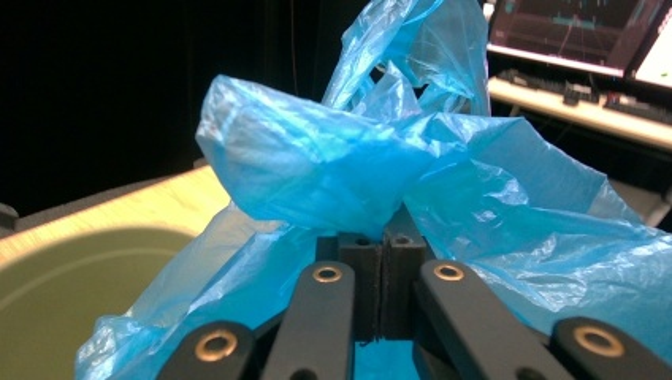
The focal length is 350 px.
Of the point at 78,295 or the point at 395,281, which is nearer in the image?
the point at 395,281

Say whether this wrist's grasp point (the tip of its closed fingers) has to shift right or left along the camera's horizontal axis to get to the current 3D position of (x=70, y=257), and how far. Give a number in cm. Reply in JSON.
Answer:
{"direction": "left", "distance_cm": 25.5}

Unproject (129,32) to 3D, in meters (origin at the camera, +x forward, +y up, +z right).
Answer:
(1.226, 0.565, -0.740)

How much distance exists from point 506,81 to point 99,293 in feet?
5.561

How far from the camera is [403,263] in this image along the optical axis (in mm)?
80

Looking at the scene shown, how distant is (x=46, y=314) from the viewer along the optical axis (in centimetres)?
31.2

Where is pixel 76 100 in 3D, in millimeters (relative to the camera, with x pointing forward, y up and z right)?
(1197, 313, -905)

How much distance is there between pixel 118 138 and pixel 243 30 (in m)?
0.713

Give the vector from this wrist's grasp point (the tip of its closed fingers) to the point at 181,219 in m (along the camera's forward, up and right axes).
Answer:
(0.533, -0.049, -0.298)

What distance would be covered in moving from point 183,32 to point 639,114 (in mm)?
1880

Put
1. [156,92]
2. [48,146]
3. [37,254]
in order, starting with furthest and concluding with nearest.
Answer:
[156,92]
[48,146]
[37,254]

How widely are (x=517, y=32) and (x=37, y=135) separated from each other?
204.2cm

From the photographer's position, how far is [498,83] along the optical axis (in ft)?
4.983

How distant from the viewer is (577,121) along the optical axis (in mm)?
1315

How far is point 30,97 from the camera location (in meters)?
1.095

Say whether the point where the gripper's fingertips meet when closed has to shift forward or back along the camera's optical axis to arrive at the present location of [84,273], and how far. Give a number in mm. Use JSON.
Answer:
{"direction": "forward", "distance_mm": 217}

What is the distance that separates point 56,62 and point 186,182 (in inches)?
31.13

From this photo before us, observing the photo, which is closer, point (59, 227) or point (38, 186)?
point (59, 227)

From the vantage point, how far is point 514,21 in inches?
65.15

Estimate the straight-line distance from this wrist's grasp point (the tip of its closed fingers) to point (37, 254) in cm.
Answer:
32.8

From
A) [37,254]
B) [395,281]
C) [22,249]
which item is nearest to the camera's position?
[395,281]

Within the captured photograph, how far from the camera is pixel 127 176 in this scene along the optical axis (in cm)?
146.4

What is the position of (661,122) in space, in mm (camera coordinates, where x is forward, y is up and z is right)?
(1369, 268, 1304)

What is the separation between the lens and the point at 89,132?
127.2cm

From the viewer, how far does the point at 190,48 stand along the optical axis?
1.422 meters

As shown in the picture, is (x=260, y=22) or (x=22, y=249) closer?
(x=22, y=249)

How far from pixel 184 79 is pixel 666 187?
7.426ft
